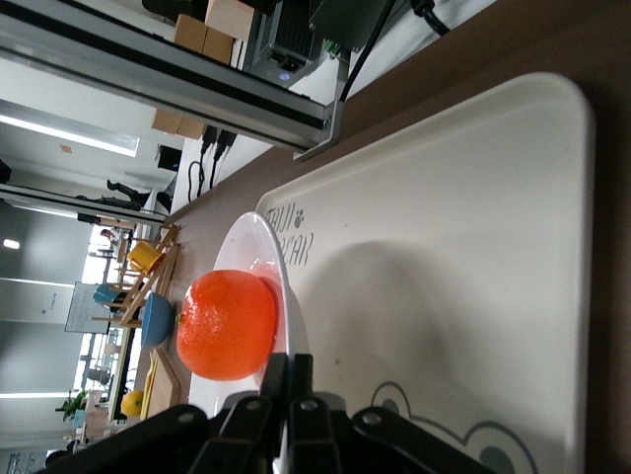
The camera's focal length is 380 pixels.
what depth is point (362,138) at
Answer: 31.0 centimeters.
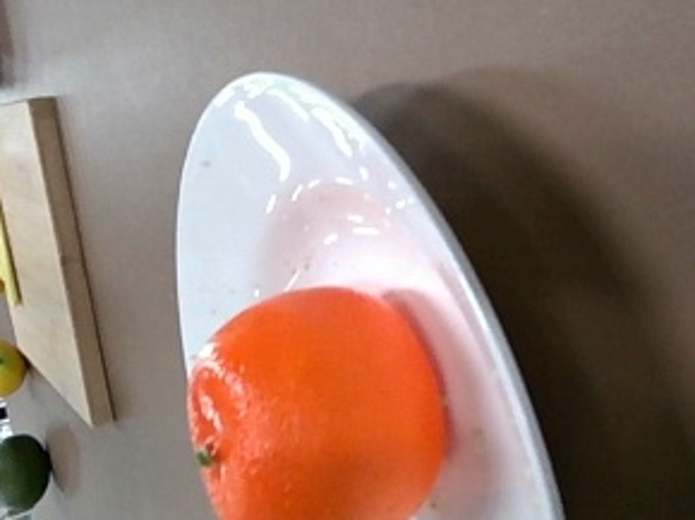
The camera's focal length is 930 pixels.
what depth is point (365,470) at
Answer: 23.5 centimeters.
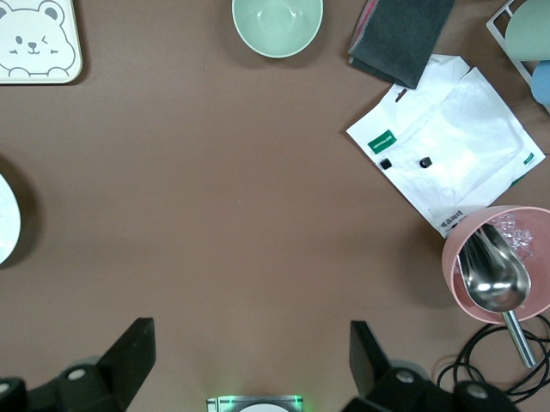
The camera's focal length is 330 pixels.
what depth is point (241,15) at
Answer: 45.6 centimeters.
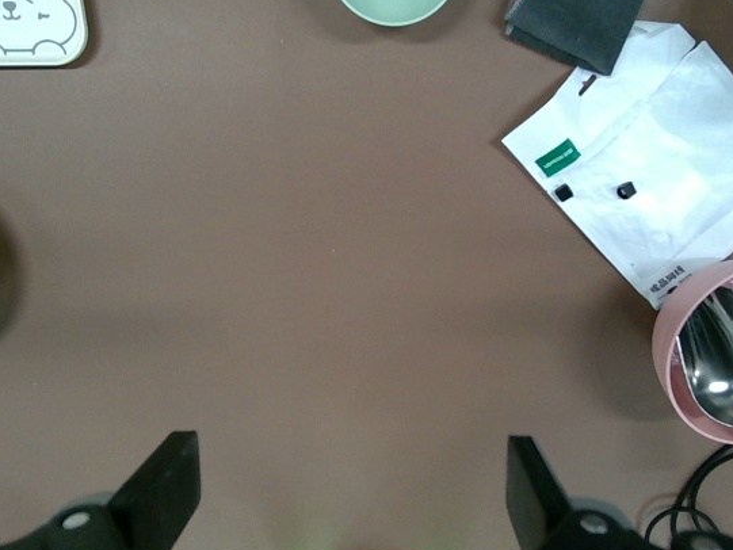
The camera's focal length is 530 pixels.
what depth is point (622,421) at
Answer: 62.0 centimeters.
